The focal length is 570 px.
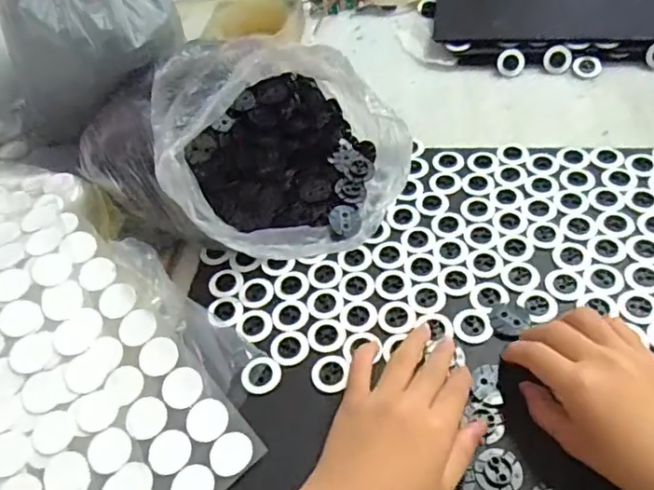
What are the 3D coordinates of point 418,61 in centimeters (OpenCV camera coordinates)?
(10.6, -21.1, 66.0)

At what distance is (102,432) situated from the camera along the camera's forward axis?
39.4 cm

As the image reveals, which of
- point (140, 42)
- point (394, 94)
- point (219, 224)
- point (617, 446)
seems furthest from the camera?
point (394, 94)

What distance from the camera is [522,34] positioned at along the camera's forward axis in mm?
633

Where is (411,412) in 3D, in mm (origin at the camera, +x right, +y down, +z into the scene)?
(49, 97, 331)

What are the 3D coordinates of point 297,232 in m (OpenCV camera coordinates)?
(-0.024, -0.010, 0.470)

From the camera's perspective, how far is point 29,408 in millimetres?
398

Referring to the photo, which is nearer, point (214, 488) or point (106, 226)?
point (214, 488)

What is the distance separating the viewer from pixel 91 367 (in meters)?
0.41

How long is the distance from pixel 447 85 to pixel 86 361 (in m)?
0.46

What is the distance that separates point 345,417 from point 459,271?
0.17 metres

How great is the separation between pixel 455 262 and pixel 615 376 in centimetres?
16.4

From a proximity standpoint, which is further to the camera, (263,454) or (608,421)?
(263,454)

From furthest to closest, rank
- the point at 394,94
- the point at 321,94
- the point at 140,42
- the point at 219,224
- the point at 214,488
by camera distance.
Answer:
1. the point at 394,94
2. the point at 321,94
3. the point at 140,42
4. the point at 219,224
5. the point at 214,488

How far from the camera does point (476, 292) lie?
0.44 m

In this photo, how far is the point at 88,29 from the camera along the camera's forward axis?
18.03 inches

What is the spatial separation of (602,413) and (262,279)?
0.27 m

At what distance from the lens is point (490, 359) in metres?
0.40

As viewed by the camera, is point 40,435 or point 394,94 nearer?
point 40,435

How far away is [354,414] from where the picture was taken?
342mm

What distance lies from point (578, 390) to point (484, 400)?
7.8 centimetres

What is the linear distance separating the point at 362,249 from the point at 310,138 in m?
0.12

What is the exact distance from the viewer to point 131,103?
19.52 inches
